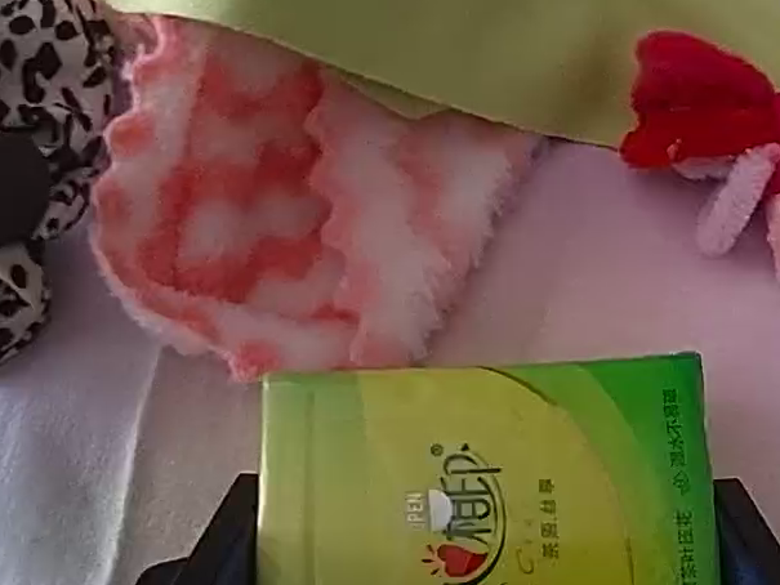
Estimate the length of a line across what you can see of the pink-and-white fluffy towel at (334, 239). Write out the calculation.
Real span ≈ 6.3 cm
Endpoints: (110, 161), (466, 285)
Span in the image = sqrt((466 - 110)^2 + (285 - 161)^2) = 377 px
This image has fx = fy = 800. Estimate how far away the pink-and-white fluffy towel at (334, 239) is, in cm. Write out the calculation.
Depth = focal length * real span / span in the image = 800 * 6.3 / 377 = 13.4 cm
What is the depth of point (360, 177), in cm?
13.4
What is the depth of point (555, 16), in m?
0.14
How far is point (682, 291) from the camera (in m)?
0.14
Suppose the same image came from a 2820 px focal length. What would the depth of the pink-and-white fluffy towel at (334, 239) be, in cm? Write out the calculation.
Depth = focal length * real span / span in the image = 2820 * 6.3 / 377 = 47.1 cm
